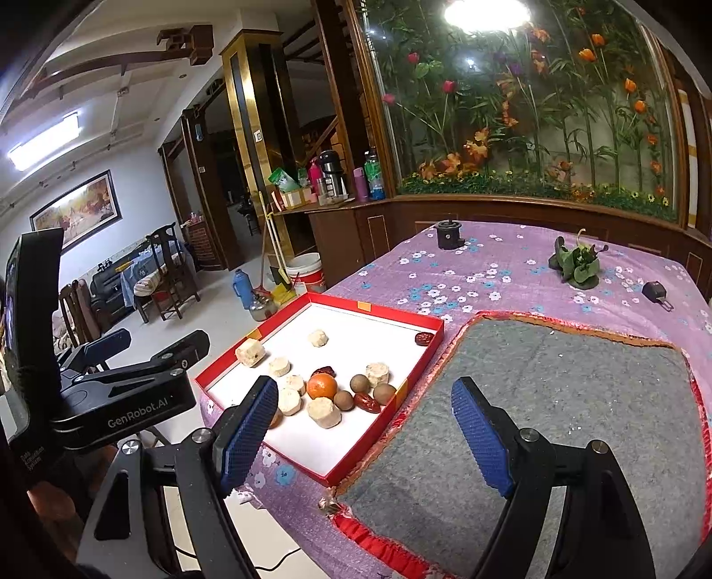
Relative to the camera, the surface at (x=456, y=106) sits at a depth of 112 cm.
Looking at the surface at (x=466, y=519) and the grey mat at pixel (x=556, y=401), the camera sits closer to the surface at (x=466, y=519).
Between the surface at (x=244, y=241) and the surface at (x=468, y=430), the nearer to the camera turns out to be the surface at (x=468, y=430).
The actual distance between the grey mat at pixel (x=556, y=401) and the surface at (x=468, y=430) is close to 22 cm.
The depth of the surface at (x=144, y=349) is 211 cm.
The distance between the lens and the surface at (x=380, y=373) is 31 cm.
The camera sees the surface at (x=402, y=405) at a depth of 28 cm.
